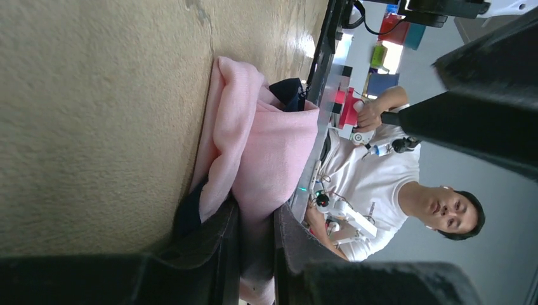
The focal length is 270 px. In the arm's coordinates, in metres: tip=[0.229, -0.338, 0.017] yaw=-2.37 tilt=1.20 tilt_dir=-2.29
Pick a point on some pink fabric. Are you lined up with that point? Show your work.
Pink fabric: pixel (256, 141)
Spot straight below the gripper: (238, 192)
Error right in the picture ~ -0.002 m
Error up in the picture ~ 0.044 m
Picture right, in the arm's axes = (cos(yaw), sin(yaw)) = (cos(-2.37), sin(-2.37)) = (-0.717, -0.697)
Picture up, in the arm's axes = (-sin(yaw), cos(yaw)) = (0.697, -0.717)
Move = error right * picture right + error up * picture up = -0.002 * (-0.717, -0.697) + 0.044 * (0.697, -0.717) = (0.032, -0.030) m
New position = tip + move = (0.229, -0.338) + (0.032, -0.030) = (0.261, -0.368) m
Length of the move = sqrt(0.032**2 + (-0.030)**2) = 0.044 m
Lined up (within 0.02 m)? 0.044 >= 0.02, so no
